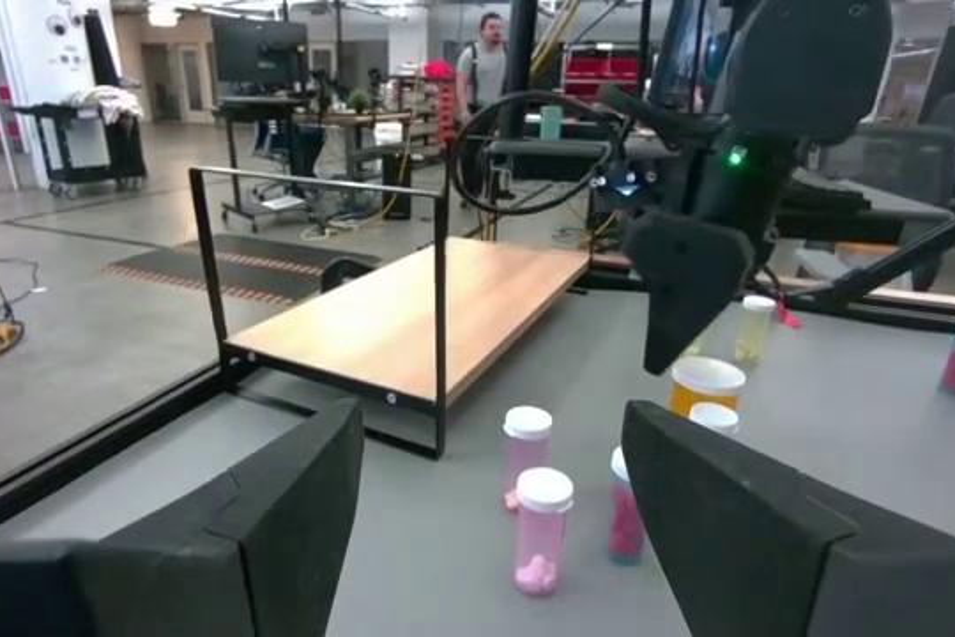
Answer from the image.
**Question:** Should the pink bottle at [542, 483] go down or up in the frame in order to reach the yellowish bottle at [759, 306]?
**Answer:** up

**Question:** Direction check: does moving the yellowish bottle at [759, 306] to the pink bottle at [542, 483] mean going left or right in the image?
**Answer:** left

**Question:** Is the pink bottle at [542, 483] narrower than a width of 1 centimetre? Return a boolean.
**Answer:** false

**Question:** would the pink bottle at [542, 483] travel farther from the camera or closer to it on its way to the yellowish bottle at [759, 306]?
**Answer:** farther

